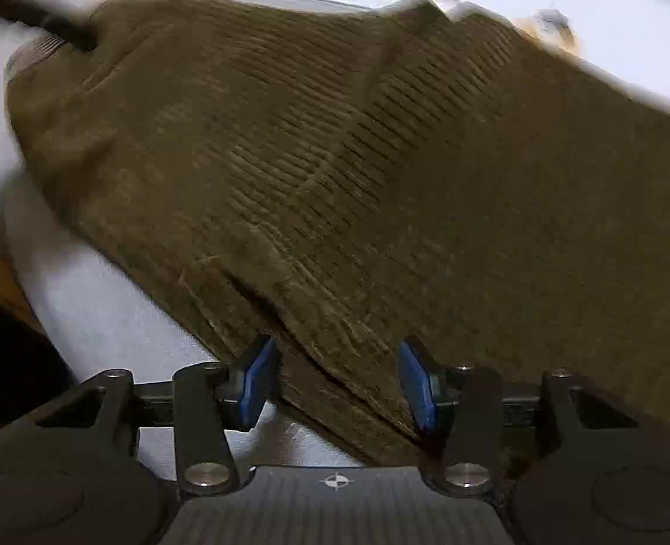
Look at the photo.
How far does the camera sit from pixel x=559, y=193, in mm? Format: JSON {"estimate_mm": 192}
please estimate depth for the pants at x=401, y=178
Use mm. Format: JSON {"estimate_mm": 203}
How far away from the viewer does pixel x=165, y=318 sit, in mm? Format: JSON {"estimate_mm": 199}
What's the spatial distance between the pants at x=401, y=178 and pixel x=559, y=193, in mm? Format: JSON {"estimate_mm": 79}
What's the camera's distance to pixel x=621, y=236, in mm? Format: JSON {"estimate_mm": 180}
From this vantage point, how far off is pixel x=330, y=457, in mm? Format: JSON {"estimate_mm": 145}
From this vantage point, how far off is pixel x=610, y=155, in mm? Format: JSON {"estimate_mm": 195}
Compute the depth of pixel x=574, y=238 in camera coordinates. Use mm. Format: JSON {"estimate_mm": 183}
